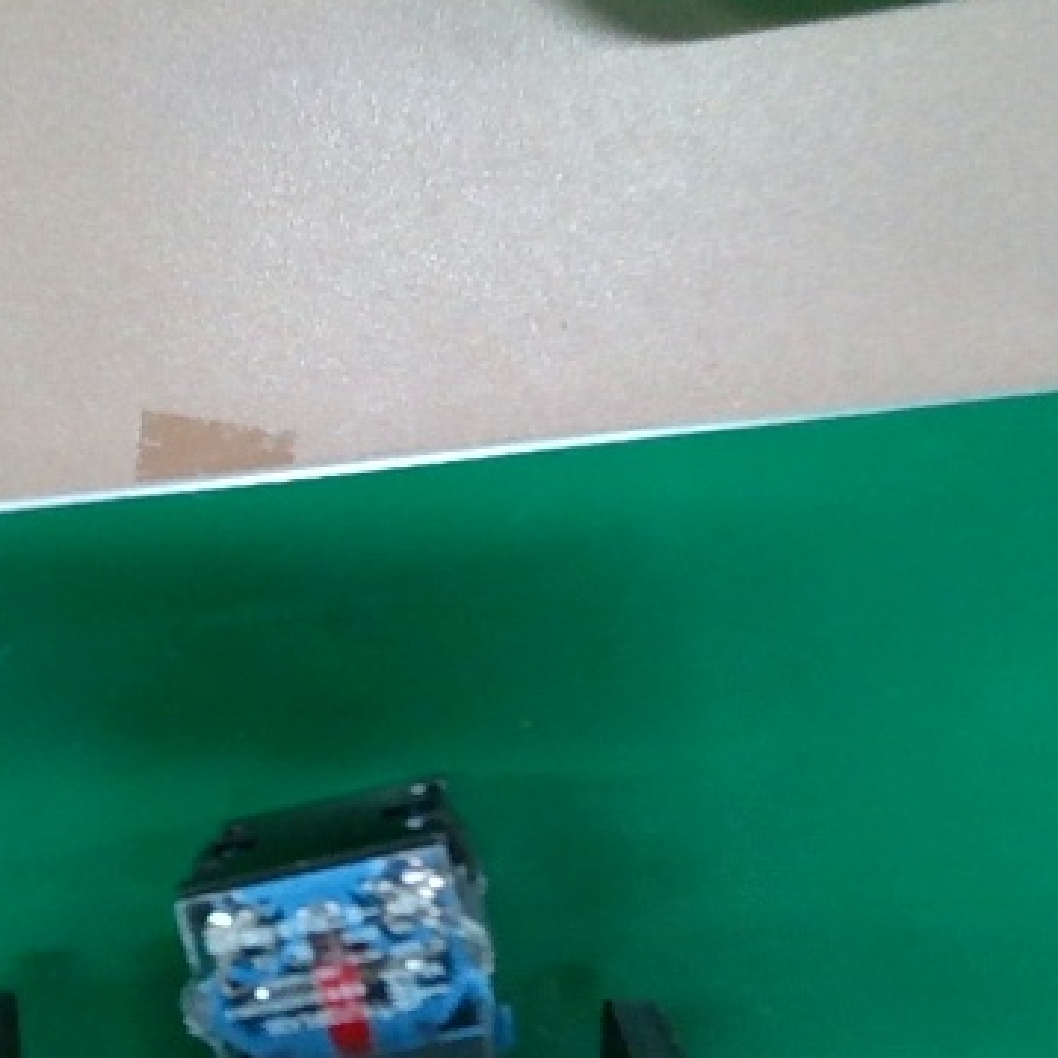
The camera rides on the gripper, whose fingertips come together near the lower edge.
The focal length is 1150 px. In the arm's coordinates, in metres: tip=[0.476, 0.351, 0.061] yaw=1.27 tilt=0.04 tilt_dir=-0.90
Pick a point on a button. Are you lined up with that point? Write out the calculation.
Button: pixel (344, 1018)
Where the gripper would land: (319, 1041)
Error right in the picture: about 0.005 m
Error up in the picture: about 0.017 m
Picture right, in the arm's axes = (cos(yaw), sin(yaw)) = (cos(1.27), sin(1.27)) = (0.296, 0.955)
Picture up, in the arm's axes = (-sin(yaw), cos(yaw)) = (-0.955, 0.296)
Move = error right * picture right + error up * picture up = 0.005 * (0.296, 0.955) + 0.017 * (-0.955, 0.296) = (-0.015, 0.010) m
New position = tip + move = (0.476, 0.351) + (-0.015, 0.010) = (0.461, 0.361) m
Distance to move = sqrt((-0.015)^2 + 0.010^2) = 0.018 m
Lined up (within 0.02 m)? 0.018 < 0.02, so yes
